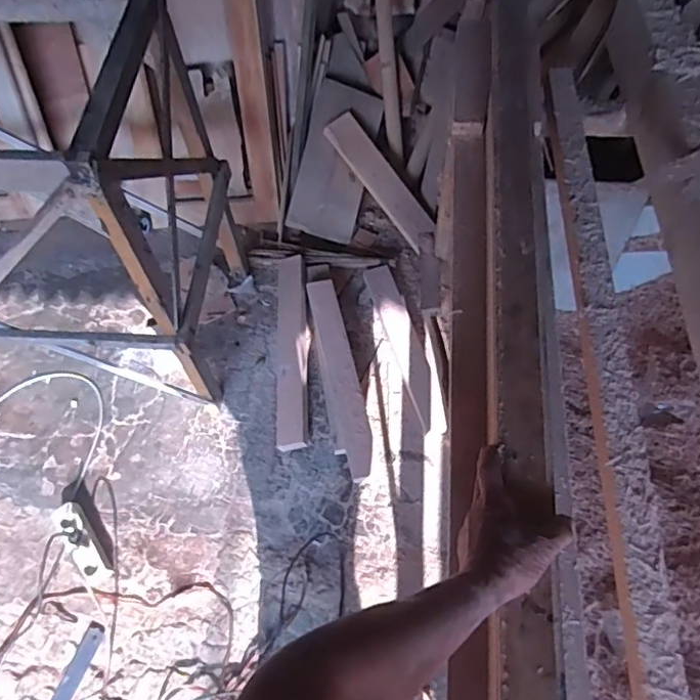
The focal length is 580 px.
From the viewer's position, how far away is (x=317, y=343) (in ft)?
5.13

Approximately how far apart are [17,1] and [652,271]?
1.49m

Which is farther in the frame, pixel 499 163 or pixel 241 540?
pixel 241 540

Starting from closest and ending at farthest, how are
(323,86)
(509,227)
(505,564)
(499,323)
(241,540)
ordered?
(505,564) < (499,323) < (509,227) < (241,540) < (323,86)

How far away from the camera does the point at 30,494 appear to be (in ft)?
4.53

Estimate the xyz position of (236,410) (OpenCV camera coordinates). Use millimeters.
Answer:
(-298, 167, 1502)

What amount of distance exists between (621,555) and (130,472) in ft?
3.76

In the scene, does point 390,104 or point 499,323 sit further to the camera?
point 390,104

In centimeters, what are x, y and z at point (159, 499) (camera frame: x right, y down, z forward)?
(-46.8, 37.2, 137.5)

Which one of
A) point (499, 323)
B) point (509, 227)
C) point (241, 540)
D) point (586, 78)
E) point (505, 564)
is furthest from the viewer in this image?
point (586, 78)

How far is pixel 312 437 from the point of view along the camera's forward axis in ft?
4.71

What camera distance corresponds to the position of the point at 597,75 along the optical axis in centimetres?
149.4

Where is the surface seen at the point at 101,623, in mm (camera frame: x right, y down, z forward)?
(-556, 616, 1221)

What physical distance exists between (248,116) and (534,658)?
1.60 m

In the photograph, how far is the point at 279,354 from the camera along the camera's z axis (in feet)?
5.12

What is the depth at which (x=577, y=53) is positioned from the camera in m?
1.50

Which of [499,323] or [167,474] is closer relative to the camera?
[499,323]

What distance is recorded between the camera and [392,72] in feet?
5.80

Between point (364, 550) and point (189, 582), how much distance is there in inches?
15.99

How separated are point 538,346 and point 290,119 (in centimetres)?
136.5

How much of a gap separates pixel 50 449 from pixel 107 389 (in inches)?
8.37

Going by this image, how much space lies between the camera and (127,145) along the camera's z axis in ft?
5.42

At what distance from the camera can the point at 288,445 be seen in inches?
56.14
